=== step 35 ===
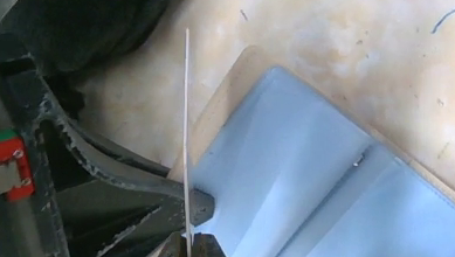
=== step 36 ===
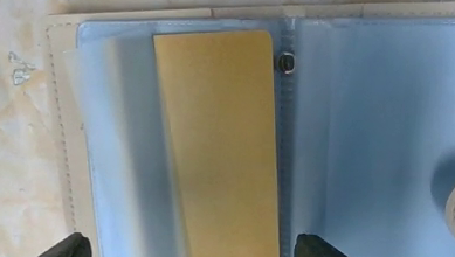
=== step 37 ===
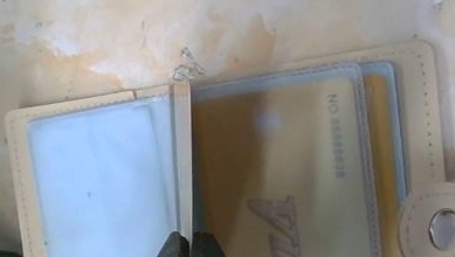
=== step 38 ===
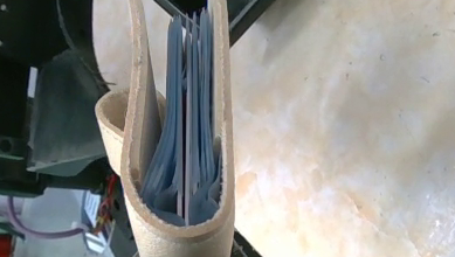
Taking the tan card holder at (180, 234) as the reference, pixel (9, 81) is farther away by 16.1 cm.
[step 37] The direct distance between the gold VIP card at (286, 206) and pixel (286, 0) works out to 6.7 cm.
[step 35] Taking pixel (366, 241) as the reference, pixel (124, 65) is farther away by 8.4 cm.
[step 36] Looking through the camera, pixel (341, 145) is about 15.3 cm away.
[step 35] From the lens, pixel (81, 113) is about 32.8 cm away.
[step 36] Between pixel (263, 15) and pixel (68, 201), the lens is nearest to pixel (263, 15).
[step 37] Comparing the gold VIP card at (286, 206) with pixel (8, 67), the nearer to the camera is the gold VIP card at (286, 206).
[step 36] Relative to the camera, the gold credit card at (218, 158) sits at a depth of 15.9 cm.
